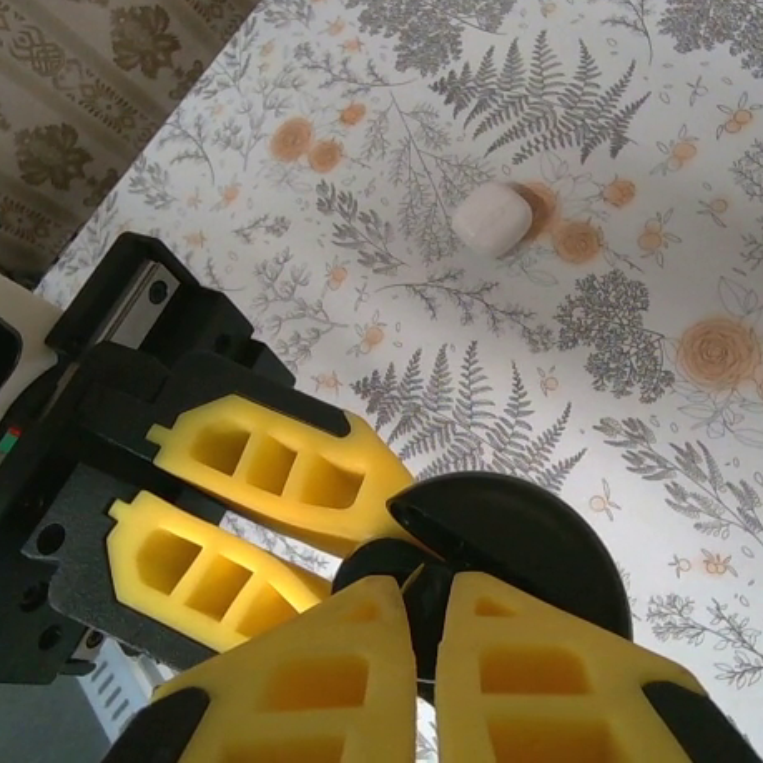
The width of the small white block located at (494,218) is 0.044 m.
The small white block located at (494,218) appears at a camera distance of 0.405 m.
